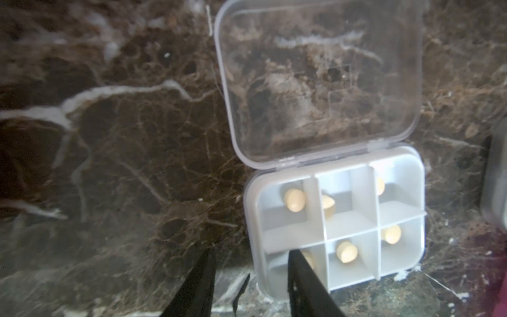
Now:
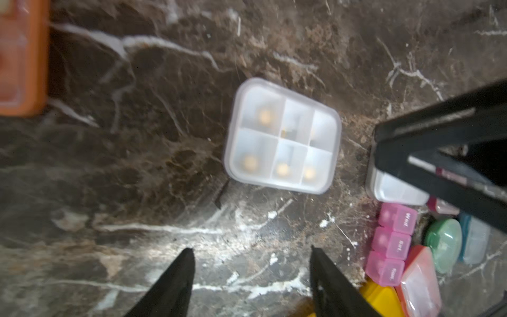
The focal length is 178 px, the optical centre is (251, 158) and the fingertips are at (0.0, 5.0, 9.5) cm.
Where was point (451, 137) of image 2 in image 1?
out of view
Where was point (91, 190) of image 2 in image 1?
[81, 286]
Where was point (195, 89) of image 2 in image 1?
[166, 138]
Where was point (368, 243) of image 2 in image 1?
[491, 292]
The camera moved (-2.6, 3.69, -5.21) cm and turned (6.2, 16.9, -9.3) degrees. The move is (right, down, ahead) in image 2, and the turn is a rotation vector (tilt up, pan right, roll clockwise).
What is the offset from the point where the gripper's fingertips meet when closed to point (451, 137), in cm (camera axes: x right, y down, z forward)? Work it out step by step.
Match in image 1: out of view, so can't triangulate
Depth ≈ 8.1 cm
Right of the camera = (x - centre x) × depth / focal length = (451 - 251) × 8.1 / 178 = 9.1 cm
Down from the camera = (y - centre y) × depth / focal length = (137 - 158) × 8.1 / 178 = -1.0 cm
From the fingertips = (right, down, depth) - fingertips = (9.1, -1.0, 8.1) - (0.0, 5.0, 9.5) = (9.1, -6.0, -1.4) cm
If I closed now, would that point be between the fingertips? no
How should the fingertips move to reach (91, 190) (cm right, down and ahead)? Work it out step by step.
Match in image 1: (81, 286)
Lens distortion: small
With the camera's turn undone = (81, 286) rotated by (-6.2, -16.9, 9.3) degrees = (-142, 345)
Disparity in x = -142 - 91 = -233 px
Pixels from centre = -142 - 251 = -393 px
Depth = (focal length × move right - pixels from centre × move ahead) / disparity = (178 × (-2.6) - (-393) × (-5.21)) / (-233) = (-462.8 - 2047.53) / (-233) = -2510.33 / (-233) = 10.8 cm
Right of the camera = (x - centre x) × depth / focal length = (91 - 251) × 10.8 / 178 = -9.7 cm
Down from the camera = (y - centre y) × depth / focal length = (190 - 158) × 10.8 / 178 = 1.9 cm
From the fingertips = (right, down, depth) - fingertips = (-9.7, 1.9, 10.8) - (0.0, 5.0, 9.5) = (-9.7, -3.1, 1.3) cm
If I closed now, would that point be between the fingertips? no
